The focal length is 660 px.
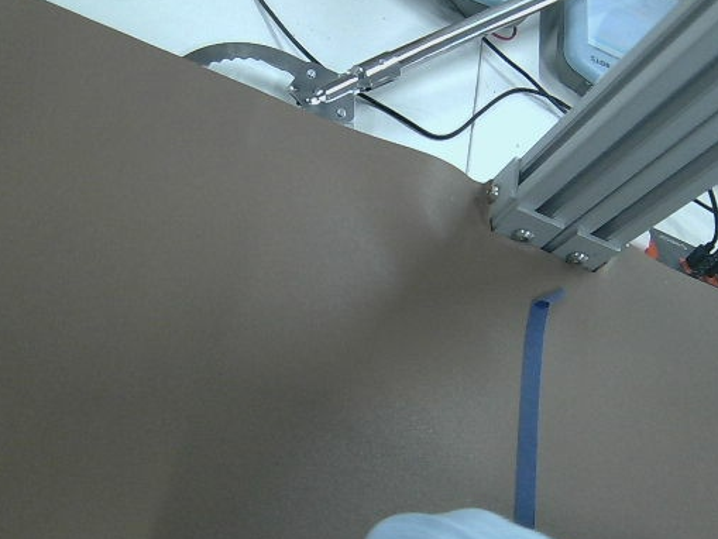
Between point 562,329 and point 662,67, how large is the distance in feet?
0.43

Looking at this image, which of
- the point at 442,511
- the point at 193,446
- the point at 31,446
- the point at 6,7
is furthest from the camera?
the point at 6,7

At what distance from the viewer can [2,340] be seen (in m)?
0.22

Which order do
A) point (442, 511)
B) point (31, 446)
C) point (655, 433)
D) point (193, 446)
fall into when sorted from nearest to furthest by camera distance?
1. point (31, 446)
2. point (193, 446)
3. point (442, 511)
4. point (655, 433)

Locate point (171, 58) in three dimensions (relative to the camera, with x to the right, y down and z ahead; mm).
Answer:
(-89, -100, 311)

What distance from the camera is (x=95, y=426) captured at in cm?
22.2

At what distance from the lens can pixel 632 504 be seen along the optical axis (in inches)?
11.59

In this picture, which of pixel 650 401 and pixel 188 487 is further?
pixel 650 401

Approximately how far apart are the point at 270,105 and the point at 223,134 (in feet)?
0.11

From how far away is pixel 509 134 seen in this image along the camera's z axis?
0.55 meters

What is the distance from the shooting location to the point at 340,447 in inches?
9.94

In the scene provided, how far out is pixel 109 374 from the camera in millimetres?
232

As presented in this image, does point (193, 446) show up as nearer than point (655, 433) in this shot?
Yes

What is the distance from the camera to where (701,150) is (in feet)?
0.89

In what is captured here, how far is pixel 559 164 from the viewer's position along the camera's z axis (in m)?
0.29

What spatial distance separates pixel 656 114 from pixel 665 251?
283 millimetres

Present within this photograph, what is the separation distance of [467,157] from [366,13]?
151 millimetres

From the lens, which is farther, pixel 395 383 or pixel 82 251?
pixel 395 383

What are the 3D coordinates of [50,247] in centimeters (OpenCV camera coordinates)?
(-11.7, -0.8, 24.5)

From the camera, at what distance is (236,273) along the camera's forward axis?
271 mm

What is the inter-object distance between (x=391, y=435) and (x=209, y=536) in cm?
8.2

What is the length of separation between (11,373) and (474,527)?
17.1 centimetres

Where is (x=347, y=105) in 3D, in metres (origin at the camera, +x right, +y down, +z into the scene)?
(-0.008, -0.116, 0.467)
